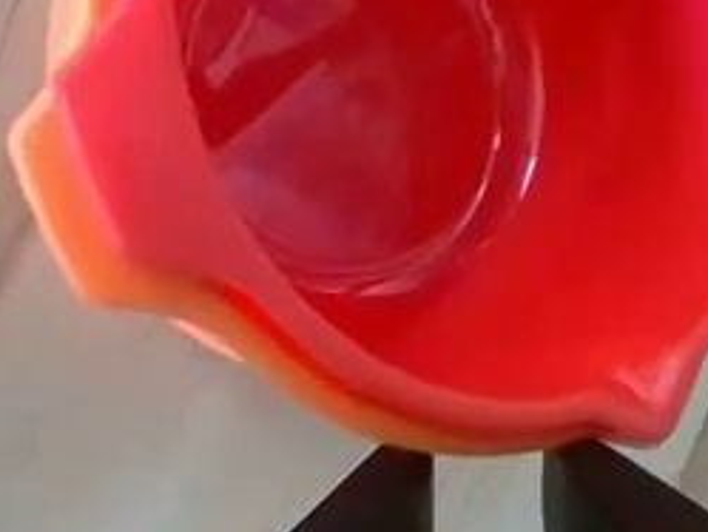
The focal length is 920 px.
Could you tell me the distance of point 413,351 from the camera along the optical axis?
10.4cm

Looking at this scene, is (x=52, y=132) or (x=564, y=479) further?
(x=564, y=479)

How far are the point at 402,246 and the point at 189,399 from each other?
0.126 feet

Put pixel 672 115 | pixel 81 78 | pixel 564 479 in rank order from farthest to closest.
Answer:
1. pixel 672 115
2. pixel 564 479
3. pixel 81 78

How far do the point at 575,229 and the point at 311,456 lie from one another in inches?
2.16

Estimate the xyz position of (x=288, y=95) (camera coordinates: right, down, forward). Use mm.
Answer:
(-8, -22, 121)

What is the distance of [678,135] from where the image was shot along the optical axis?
0.112 meters

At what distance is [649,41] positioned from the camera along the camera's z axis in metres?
0.116

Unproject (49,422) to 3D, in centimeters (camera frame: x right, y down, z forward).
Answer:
(-4.1, 2.1, 12.5)

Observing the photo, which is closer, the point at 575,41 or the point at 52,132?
the point at 52,132

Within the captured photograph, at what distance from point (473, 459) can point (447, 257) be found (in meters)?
0.047

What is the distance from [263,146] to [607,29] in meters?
0.047

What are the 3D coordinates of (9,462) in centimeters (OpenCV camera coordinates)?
(-4.5, 2.6, 12.3)

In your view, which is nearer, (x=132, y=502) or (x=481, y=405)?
(x=481, y=405)

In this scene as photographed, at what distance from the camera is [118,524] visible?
0.424 ft

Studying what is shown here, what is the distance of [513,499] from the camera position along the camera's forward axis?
15.9cm

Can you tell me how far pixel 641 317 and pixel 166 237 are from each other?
5.6 centimetres

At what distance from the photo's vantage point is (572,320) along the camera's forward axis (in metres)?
0.106

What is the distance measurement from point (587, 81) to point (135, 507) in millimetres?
86

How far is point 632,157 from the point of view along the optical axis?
0.116 meters

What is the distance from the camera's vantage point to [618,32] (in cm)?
11.8

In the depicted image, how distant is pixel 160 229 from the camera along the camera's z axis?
0.071 meters

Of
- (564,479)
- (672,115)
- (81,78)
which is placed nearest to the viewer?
(81,78)
